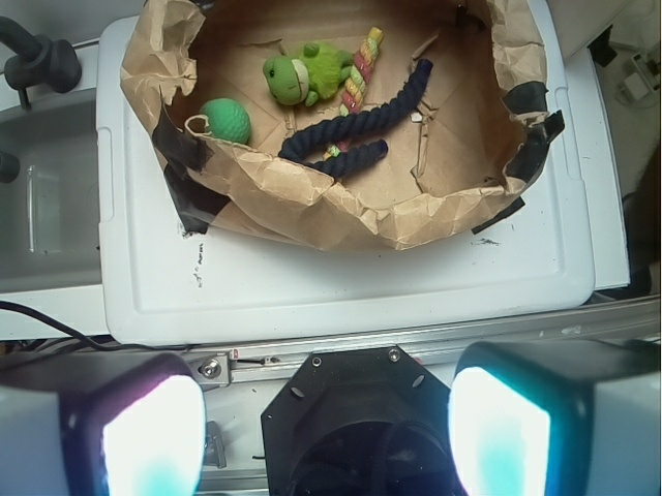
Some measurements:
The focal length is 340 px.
the green ball depth: 256 millimeters
brown paper basket (x, y): x=342, y=212
the white lid at x=342, y=279 z distance from camera: 275 millimeters
the lime-green plush animal z distance from camera: 250 millimeters
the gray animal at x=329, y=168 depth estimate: no gray animal visible
